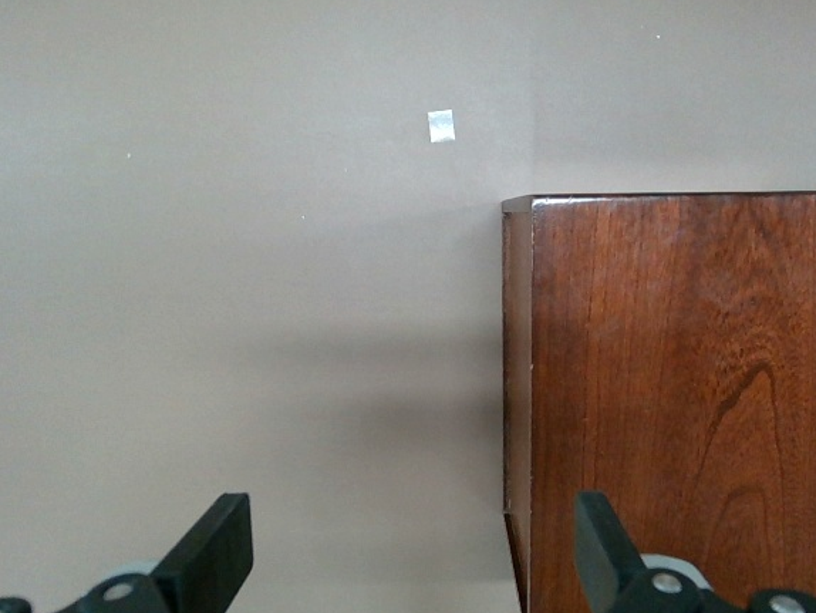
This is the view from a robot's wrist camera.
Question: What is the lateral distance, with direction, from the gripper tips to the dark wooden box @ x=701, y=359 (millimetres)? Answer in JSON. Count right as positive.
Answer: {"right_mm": 180}

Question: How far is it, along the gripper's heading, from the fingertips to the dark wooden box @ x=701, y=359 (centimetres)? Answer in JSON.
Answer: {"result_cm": 20.5}

